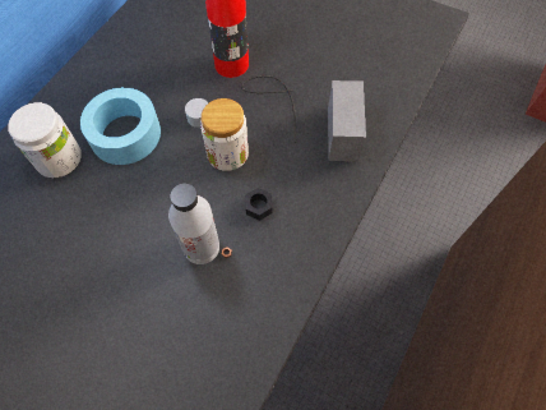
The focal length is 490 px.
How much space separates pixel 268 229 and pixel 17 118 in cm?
39.2

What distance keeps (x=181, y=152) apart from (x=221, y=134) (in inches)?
5.08

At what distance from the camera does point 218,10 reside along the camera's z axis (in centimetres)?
70.6

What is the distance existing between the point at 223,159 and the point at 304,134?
0.481 ft

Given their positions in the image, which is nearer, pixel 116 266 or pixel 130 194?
pixel 116 266

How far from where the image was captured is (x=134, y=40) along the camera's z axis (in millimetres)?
874

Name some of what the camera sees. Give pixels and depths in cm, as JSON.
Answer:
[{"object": "bottle", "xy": [226, 13], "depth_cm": 70.8}, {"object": "jar", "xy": [225, 134], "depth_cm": 66.4}]

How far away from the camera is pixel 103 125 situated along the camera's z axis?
0.781 m

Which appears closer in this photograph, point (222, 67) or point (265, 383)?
point (265, 383)

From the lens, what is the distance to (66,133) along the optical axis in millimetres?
702

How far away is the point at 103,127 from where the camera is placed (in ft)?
2.568

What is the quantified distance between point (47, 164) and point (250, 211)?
1.014 ft

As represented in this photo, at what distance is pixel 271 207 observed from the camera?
0.703 m

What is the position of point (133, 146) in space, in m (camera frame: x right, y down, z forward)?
(-0.211, -0.088, 0.724)

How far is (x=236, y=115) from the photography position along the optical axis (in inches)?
26.41

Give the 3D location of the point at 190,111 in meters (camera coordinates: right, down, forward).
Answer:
(-0.132, -0.149, 0.771)

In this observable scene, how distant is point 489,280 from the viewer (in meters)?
0.973

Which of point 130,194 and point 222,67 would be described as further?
point 222,67
